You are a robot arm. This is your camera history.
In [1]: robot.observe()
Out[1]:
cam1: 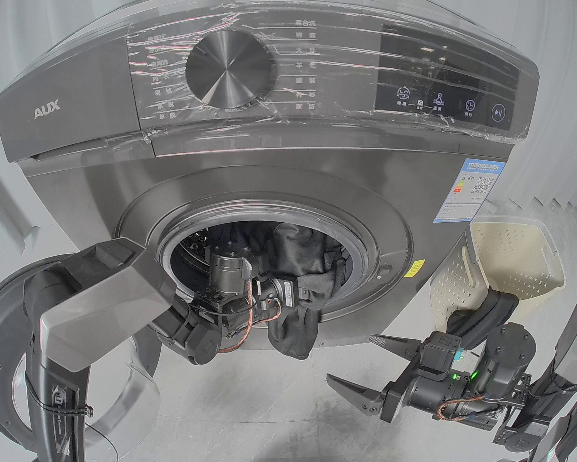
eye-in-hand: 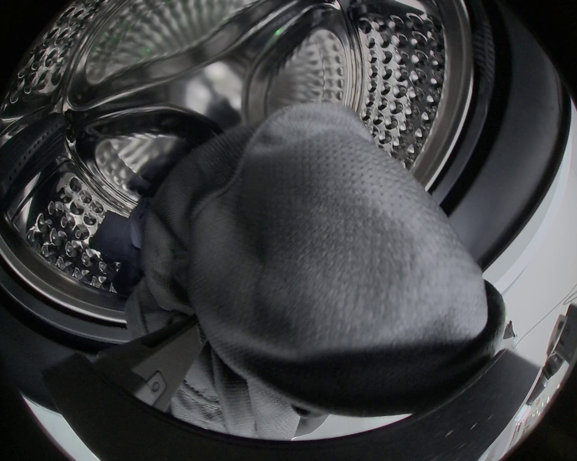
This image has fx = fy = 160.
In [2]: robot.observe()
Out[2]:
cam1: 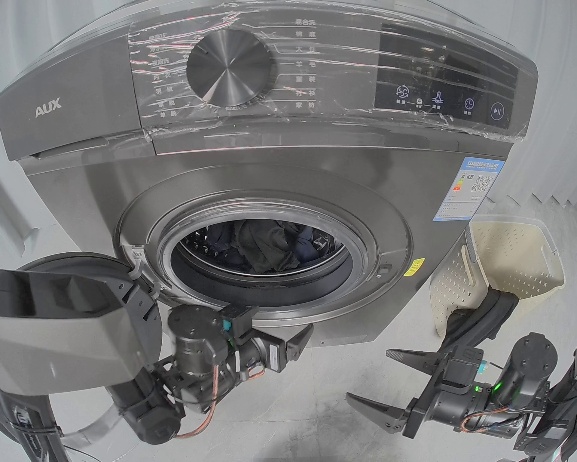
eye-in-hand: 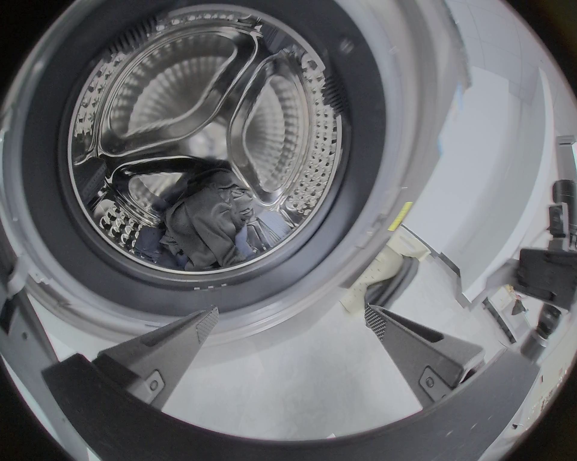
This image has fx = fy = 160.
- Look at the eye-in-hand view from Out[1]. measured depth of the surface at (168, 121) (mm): 153
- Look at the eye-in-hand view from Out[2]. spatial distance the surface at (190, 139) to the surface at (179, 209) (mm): 151
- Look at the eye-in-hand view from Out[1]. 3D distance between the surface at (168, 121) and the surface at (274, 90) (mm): 157
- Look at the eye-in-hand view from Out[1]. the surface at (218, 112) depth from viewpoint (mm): 173
